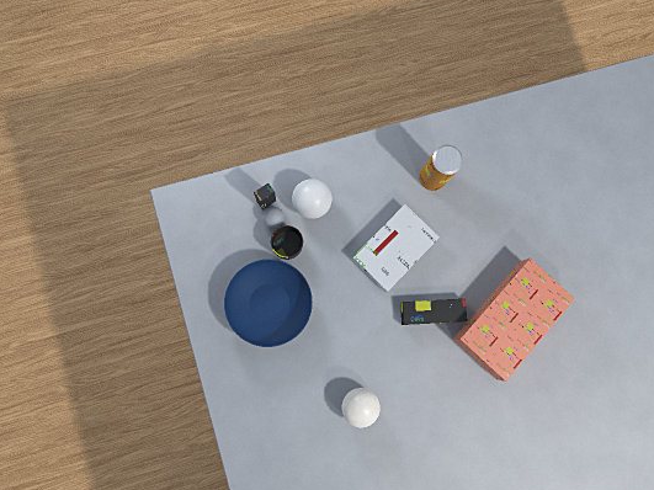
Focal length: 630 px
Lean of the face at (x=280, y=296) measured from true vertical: 89 deg
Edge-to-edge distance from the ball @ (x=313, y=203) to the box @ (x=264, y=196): 3.0 centimeters
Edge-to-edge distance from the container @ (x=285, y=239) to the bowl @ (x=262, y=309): 0.7 centimeters
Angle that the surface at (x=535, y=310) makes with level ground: 0 deg
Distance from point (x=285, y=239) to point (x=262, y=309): 13.5 centimeters
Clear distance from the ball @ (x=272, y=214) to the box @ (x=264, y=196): 0.7 centimeters
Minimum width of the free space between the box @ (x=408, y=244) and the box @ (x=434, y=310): 3.2 centimeters
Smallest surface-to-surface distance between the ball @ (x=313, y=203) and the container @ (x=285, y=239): 2.6 centimeters
